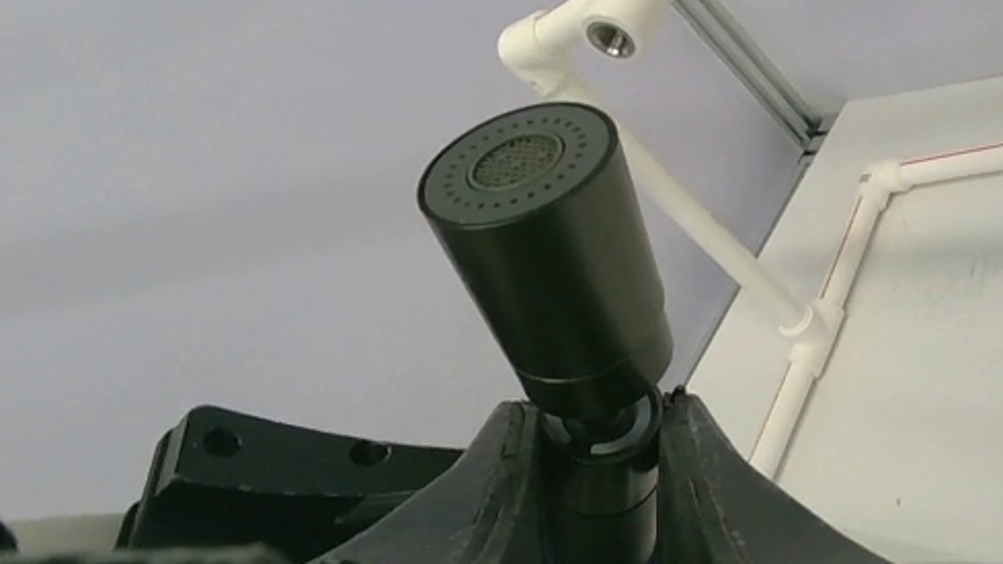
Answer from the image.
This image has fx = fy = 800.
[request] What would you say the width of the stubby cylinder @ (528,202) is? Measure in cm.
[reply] Just about 2.6 centimetres.
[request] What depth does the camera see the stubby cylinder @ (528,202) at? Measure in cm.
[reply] Looks like 10.1 centimetres.
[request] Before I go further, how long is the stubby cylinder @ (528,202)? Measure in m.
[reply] That's around 0.048 metres.
